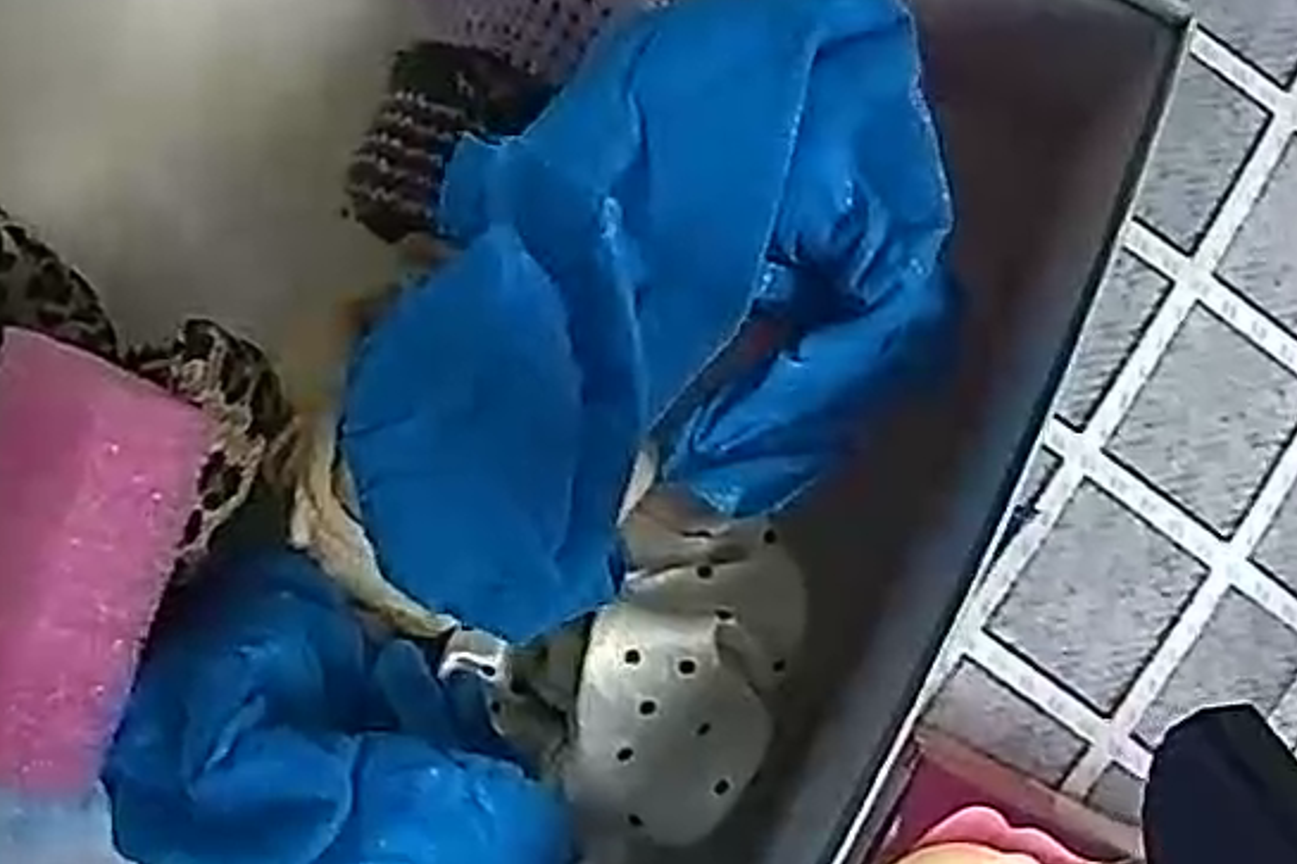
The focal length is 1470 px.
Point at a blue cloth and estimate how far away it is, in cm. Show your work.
Position in the image: (743, 158)
Endpoints: (343, 460), (935, 141)
Size in the image = √((935 − 343)² + (460 − 141)²) = 672 px
Actual size ≈ 9.5 cm
Depth = focal length × actual size ÷ size in the image = 1470 × 9.5 ÷ 672 = 20.8 cm
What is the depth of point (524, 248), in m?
0.195
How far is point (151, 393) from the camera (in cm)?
22.6
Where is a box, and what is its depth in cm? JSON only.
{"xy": [122, 8], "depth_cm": 31.6}
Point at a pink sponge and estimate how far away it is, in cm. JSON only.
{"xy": [67, 512], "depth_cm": 21.9}
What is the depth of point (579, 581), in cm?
19.2
